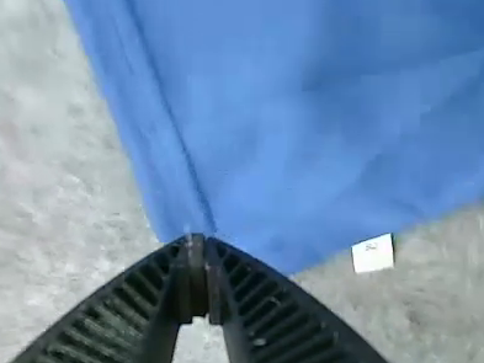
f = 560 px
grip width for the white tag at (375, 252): 0.015 m
